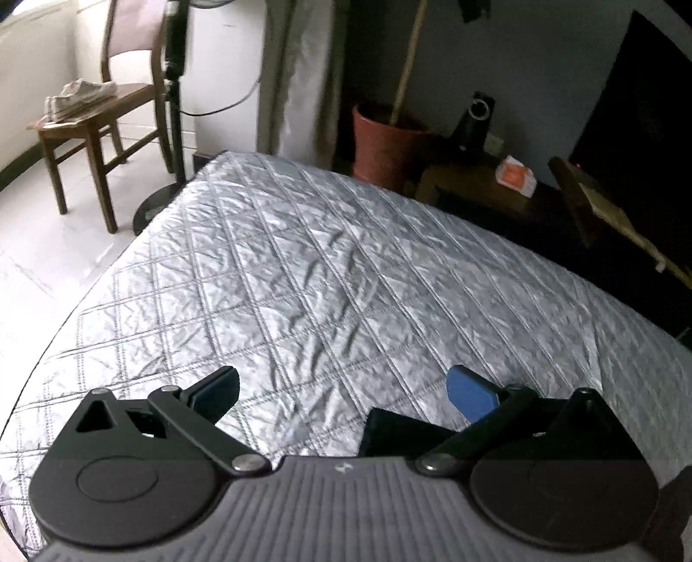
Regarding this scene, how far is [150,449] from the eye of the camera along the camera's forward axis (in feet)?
0.192

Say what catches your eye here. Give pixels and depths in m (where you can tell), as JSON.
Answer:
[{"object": "fan stand", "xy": [173, 108], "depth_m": 0.643}, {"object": "wooden chair", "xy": [87, 130]}, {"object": "dark low table", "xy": [498, 190], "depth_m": 0.864}, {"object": "terracotta pot", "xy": [385, 143], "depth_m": 0.794}, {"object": "silver quilted bedspread", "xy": [329, 277], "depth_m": 0.355}]

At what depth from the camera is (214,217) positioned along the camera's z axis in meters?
0.389

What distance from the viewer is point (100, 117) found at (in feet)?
1.915

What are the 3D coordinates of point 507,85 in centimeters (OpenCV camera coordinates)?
(57.5, -73.2, 84.7)

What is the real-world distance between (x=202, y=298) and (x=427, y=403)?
0.799 feet

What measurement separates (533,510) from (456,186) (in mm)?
906

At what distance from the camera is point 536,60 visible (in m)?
0.733

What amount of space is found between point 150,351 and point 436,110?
1159 millimetres

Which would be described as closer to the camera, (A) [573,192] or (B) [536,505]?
(B) [536,505]

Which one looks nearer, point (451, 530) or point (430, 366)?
point (451, 530)

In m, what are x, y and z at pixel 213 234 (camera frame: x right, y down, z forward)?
(-0.159, -0.073, 0.369)

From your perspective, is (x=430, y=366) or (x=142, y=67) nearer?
(x=430, y=366)

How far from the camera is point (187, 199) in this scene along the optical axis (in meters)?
0.405

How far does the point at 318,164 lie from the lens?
0.967 metres

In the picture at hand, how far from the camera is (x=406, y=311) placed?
1.136 feet

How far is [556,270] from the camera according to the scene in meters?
0.453

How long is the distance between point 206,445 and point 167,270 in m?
0.311
